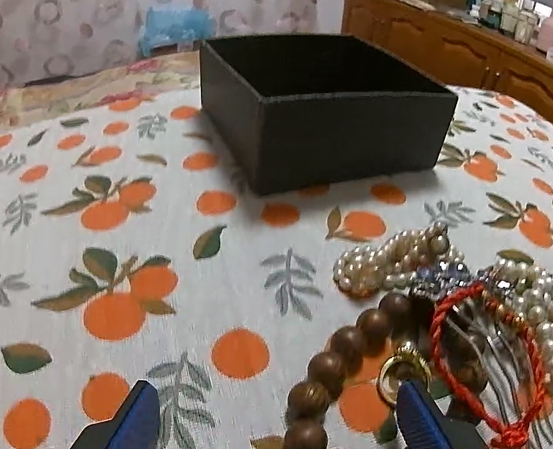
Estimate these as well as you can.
When the point at (417, 351) and the point at (240, 47) are compared by distance to the camera, the closer is the point at (417, 351).
The distance between the lens and the point at (239, 206) is 20.0 cm.
The camera is separated from the point at (410, 40) by 164.6 cm.
Of the point at (81, 166) and the point at (360, 398), nearest the camera position is the point at (360, 398).
The distance between the lens and the point at (505, 439) is 9.9 cm.
The point at (240, 47) and the point at (81, 166) sit about 13.9 cm from each other.
